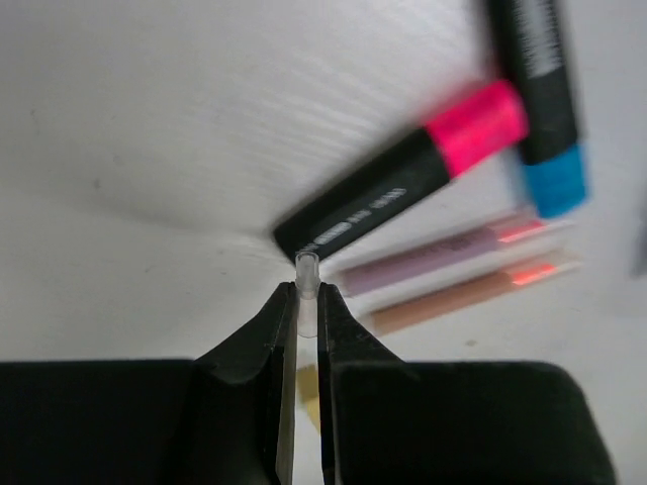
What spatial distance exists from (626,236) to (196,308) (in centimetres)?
23.4

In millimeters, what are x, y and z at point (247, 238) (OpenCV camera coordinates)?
(-33, -4, 165)

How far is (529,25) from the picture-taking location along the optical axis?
136mm

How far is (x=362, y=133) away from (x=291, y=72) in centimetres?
3.5

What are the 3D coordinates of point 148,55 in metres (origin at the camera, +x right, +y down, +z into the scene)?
(-0.056, -0.061, 0.124)

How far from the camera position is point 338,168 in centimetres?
15.8

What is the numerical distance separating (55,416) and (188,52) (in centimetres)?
12.4

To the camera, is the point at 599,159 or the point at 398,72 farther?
the point at 599,159

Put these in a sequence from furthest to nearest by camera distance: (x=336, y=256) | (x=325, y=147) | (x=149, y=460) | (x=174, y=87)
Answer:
1. (x=336, y=256)
2. (x=325, y=147)
3. (x=174, y=87)
4. (x=149, y=460)

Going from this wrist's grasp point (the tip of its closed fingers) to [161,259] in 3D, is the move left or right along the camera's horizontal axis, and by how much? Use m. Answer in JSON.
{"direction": "left", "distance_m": 0.061}

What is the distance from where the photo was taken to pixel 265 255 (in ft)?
0.56

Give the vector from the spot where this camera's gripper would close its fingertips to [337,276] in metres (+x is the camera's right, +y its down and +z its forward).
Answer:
(0.011, -0.003, 0.036)

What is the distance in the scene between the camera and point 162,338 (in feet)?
0.59

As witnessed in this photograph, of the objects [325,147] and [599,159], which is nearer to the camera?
[325,147]

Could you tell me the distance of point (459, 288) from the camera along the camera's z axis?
8.06 inches

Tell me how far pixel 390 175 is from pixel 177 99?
8.0 cm

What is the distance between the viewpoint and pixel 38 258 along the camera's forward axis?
148 millimetres

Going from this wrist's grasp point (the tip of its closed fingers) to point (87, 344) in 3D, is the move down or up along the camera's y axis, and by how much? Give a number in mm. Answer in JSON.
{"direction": "down", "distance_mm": 26}

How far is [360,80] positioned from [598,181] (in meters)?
0.14

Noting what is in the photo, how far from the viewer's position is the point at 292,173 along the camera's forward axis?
0.15 metres

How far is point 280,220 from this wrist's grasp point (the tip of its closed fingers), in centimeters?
3.4

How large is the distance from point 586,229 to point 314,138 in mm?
160

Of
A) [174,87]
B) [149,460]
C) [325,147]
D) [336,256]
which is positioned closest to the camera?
[149,460]

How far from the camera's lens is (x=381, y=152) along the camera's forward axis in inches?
6.27

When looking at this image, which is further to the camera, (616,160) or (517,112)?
(616,160)

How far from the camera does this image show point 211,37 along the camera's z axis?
12.5 centimetres

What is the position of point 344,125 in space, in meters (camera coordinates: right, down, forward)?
(0.007, -0.047, 0.150)
